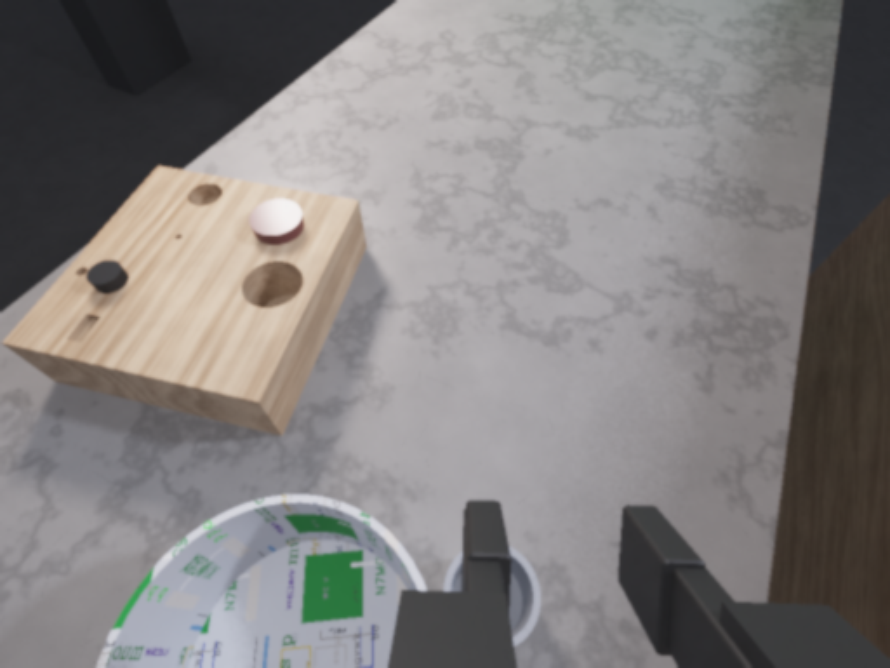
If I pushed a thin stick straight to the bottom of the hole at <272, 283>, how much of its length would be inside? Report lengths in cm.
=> 3.9 centimeters
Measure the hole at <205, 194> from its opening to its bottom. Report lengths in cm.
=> 1.4 centimeters
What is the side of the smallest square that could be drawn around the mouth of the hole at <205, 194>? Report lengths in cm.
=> 2.7 centimeters
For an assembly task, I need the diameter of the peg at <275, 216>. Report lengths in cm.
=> 3.8 centimeters
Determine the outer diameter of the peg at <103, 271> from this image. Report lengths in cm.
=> 2.2 centimeters
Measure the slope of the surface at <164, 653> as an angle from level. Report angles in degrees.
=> 87 deg
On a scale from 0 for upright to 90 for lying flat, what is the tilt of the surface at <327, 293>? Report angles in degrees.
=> 0 deg
